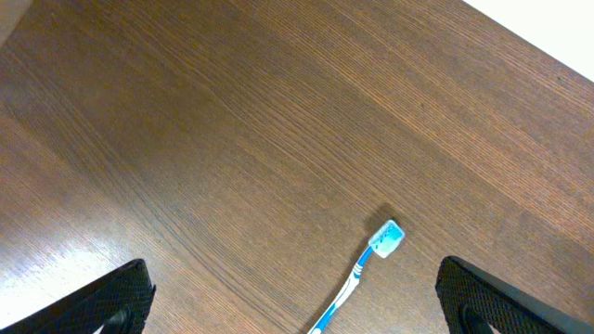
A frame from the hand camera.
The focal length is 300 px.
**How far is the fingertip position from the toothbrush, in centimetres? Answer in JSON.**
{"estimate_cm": 24.4}

